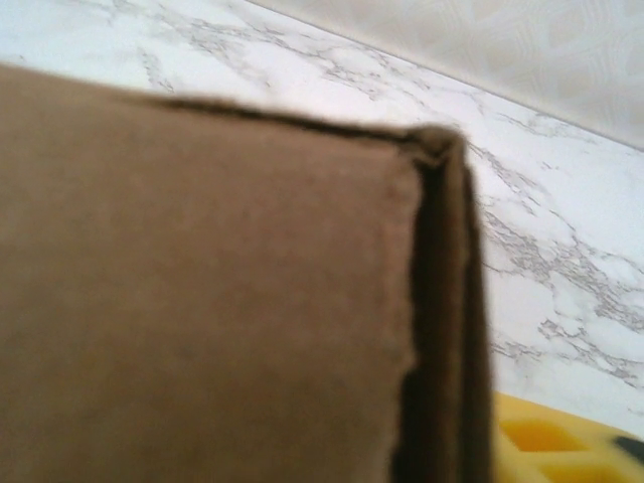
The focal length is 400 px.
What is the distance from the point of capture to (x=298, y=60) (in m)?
0.31

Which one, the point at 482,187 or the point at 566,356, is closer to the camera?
the point at 566,356

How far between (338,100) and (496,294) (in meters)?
0.17

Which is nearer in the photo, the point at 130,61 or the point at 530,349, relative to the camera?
the point at 530,349

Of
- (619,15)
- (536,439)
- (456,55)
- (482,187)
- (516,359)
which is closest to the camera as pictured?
(536,439)

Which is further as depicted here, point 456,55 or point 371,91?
point 456,55

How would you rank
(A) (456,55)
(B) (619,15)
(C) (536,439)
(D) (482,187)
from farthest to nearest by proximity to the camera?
(A) (456,55) > (B) (619,15) > (D) (482,187) > (C) (536,439)

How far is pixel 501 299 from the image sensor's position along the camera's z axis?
0.21 metres

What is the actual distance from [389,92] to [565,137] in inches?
5.67

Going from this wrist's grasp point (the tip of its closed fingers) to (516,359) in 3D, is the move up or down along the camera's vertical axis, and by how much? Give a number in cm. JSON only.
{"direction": "down", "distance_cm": 2.2}

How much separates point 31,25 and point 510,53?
0.37 meters

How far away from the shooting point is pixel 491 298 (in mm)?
214

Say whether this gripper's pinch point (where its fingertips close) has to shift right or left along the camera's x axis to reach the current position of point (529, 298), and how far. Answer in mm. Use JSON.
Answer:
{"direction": "right", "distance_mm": 116}

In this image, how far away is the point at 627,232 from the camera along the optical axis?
0.26m

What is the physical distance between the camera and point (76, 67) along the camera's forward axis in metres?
0.26

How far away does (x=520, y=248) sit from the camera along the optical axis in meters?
0.24

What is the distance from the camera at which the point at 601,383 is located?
0.20 meters

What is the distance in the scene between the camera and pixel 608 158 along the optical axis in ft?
1.00

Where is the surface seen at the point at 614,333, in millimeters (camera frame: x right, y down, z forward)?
(161, 49, 216)

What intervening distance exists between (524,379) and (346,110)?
20.4 centimetres

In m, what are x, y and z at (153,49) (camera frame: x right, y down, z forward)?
(-0.122, -0.142, 0.285)

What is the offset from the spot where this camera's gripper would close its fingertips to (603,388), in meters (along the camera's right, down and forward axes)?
(0.141, 0.036, 0.104)

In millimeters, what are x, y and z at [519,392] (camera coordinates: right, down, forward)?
(95, 71, 189)

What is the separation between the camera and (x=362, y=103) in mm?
291

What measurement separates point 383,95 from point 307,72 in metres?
0.06

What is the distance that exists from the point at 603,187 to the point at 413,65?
0.569 feet

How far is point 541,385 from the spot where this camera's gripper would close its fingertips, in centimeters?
15.0
